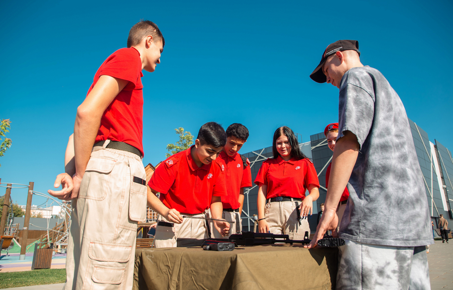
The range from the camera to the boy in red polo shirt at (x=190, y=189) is 2.05 m.
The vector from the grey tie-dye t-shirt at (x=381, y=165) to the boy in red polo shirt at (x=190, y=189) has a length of 1.22 m.
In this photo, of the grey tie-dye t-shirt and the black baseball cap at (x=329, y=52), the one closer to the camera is the grey tie-dye t-shirt.
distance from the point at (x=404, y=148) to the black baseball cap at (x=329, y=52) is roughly 0.53 m
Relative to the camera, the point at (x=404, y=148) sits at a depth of 1.17 m.
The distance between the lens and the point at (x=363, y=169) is 1.17 m.
